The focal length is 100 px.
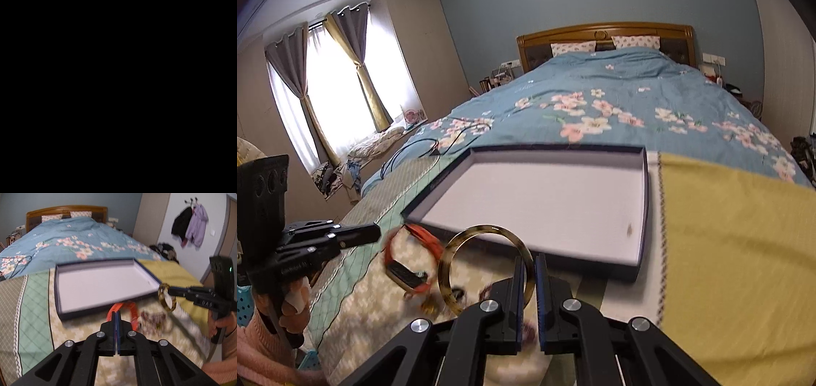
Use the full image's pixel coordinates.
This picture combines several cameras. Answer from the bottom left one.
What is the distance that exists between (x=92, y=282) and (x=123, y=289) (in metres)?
0.09

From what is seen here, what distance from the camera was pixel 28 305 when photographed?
173 millimetres

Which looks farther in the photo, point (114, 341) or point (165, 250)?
point (165, 250)

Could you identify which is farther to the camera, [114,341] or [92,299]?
[92,299]

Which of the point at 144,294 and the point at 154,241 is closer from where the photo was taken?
the point at 144,294

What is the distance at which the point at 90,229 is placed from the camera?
1.32 meters

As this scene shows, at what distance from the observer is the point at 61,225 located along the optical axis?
1.21 meters

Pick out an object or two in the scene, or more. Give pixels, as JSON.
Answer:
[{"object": "orange watch", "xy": [133, 309]}]

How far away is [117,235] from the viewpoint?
45.76 inches

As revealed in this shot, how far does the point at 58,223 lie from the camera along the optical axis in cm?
125.2

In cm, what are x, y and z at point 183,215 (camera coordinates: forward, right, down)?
(106.9, 108.2, -119.2)

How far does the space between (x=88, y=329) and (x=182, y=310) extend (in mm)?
280

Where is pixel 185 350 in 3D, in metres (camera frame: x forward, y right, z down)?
(0.171, 0.162, 0.146)

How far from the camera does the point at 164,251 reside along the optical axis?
1.53 m

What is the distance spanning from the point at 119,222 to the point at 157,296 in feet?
8.20

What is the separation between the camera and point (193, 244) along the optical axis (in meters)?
1.18

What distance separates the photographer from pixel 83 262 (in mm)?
322
